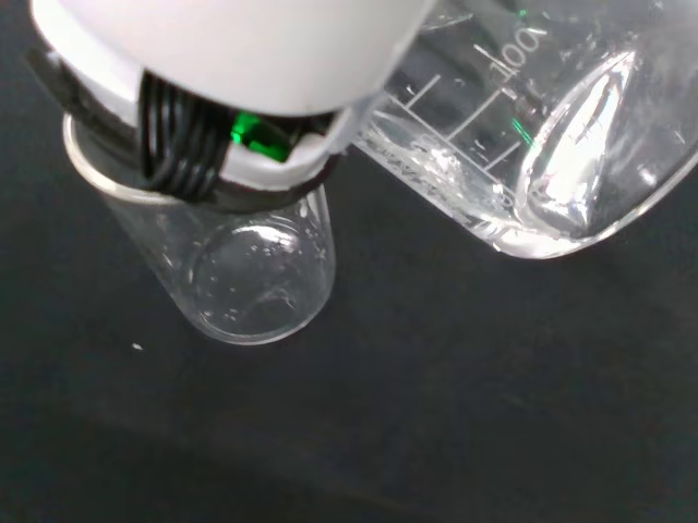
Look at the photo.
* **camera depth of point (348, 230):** 274 mm
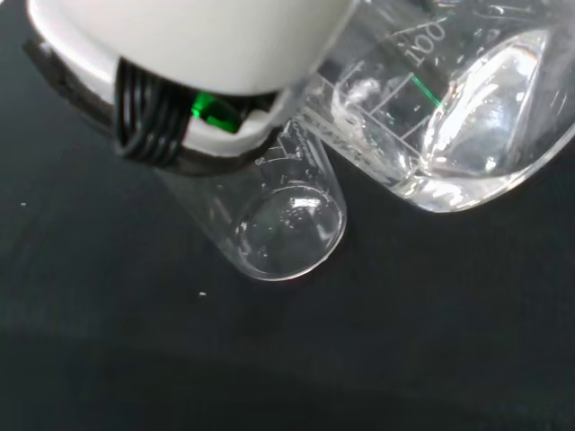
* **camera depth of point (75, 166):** 362 mm
